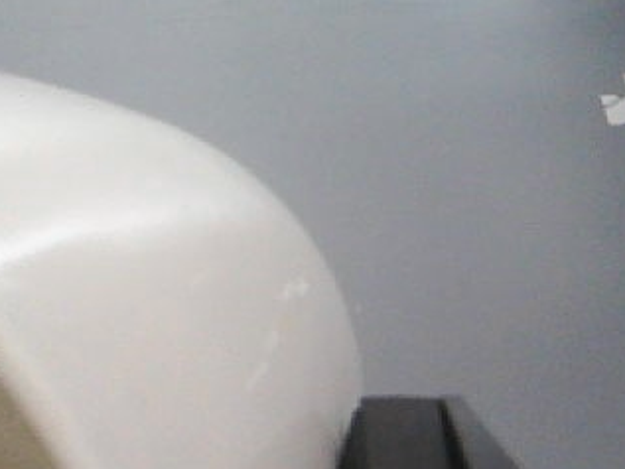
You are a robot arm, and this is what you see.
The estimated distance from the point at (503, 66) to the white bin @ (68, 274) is 160.0 cm.
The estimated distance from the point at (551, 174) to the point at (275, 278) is 140.5 cm.
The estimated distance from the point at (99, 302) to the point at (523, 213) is 137.6 cm.
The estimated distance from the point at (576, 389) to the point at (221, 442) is 120.5 cm.
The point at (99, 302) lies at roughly 8.9 cm from the camera.
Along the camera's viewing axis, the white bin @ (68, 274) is 8.8 cm out.
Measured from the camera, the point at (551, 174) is 147.4 cm away.
